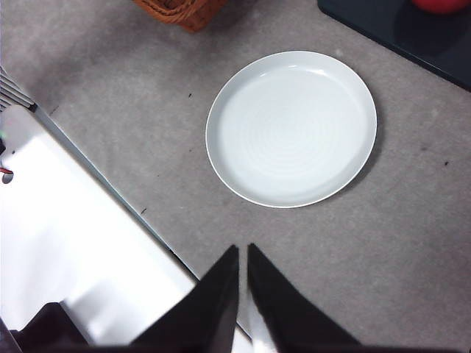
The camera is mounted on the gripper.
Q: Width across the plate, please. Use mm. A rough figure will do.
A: 187
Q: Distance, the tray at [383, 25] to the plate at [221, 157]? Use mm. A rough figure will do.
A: 237
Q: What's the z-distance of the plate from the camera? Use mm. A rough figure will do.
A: 384
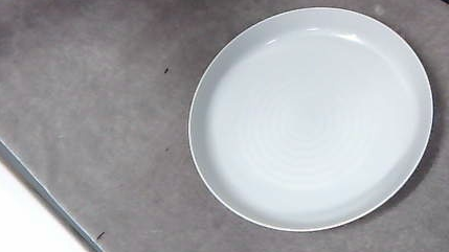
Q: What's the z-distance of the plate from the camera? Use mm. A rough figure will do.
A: 374
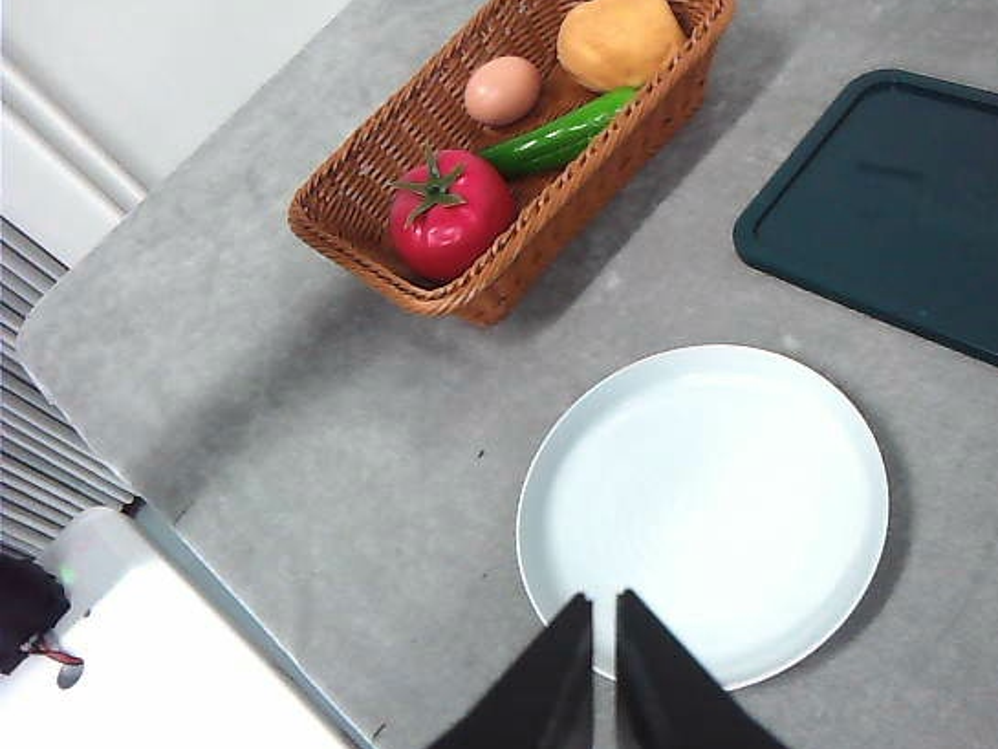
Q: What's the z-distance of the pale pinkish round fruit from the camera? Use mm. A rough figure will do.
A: 575
